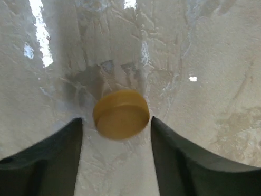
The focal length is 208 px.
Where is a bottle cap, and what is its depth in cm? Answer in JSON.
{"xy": [121, 114], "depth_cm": 13.9}
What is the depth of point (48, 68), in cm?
14.4
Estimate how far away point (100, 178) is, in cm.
20.2
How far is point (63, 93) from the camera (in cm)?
15.4
